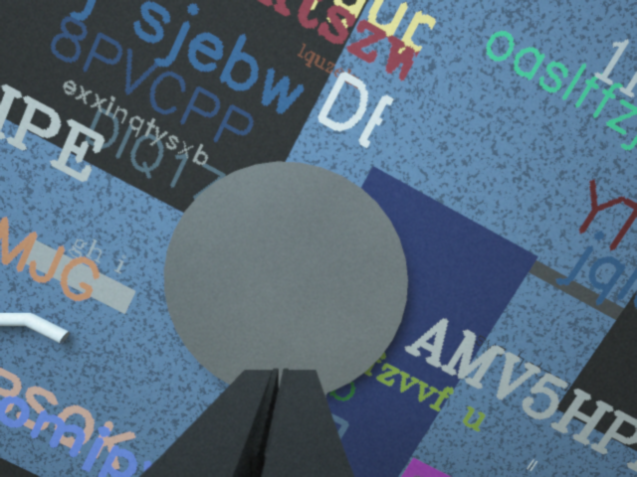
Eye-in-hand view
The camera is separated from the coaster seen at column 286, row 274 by 14.2cm.
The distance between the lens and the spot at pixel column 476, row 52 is 13.4cm.
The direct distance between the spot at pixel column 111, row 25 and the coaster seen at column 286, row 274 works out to 10.6cm.
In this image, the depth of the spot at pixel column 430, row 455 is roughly 15.6cm.
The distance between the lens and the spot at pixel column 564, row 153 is 13.8cm.
